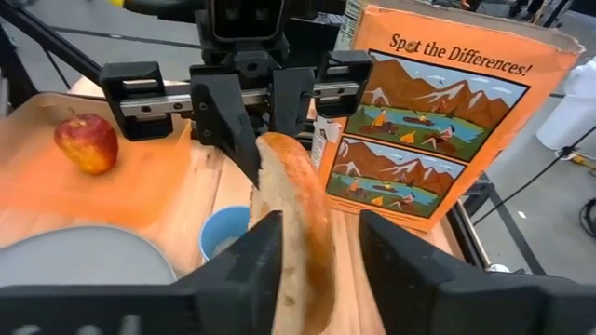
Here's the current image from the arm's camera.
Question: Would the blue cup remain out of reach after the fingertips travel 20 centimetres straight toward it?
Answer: Yes

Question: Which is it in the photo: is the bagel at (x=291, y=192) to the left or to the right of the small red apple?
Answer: Right

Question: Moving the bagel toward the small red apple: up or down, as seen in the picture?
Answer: Up

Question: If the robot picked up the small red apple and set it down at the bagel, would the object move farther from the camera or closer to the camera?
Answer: Closer

